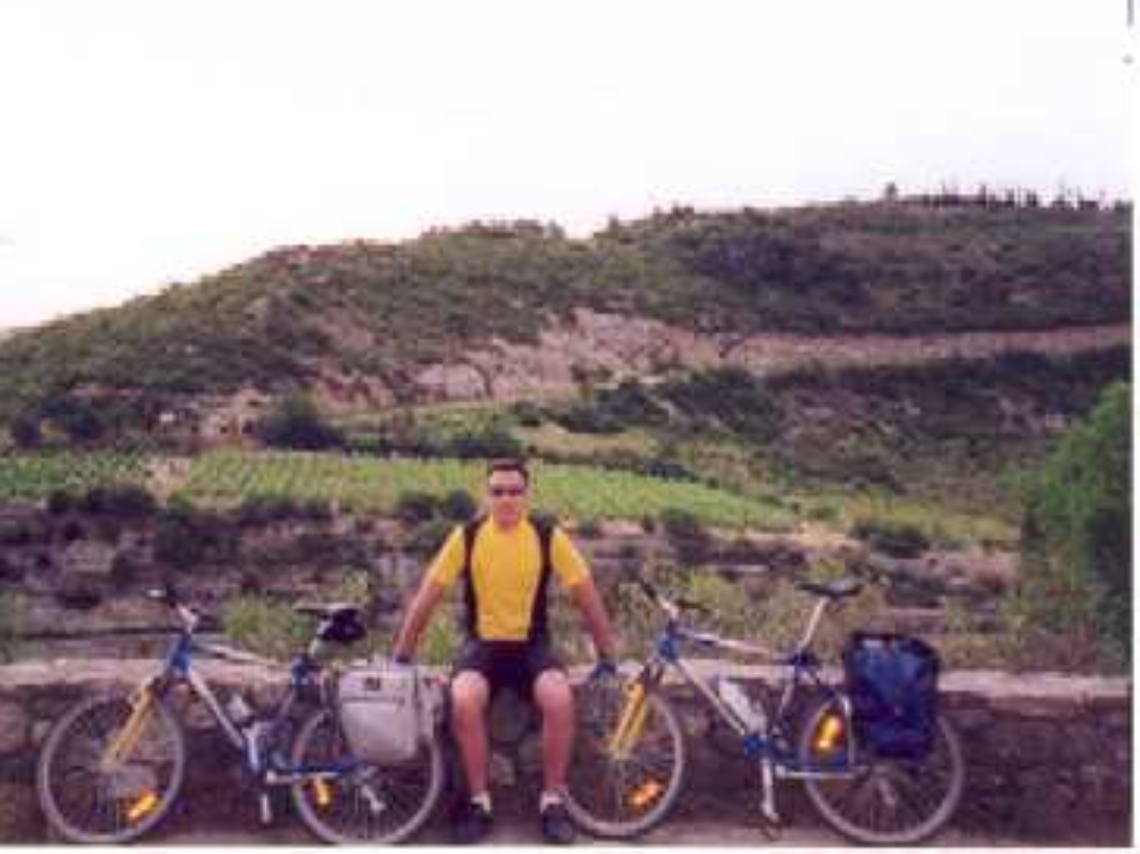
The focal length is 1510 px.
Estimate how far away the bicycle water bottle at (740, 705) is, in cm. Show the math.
Endpoints: (720, 677), (761, 732)
Actual span ≈ 26.2 cm
Span in the image = √((761 − 720)² + (732 − 677)²) = 69 px
Distance = focal length × actual span ÷ span in the image = 1510 × 26.2 ÷ 69 = 573.4 cm
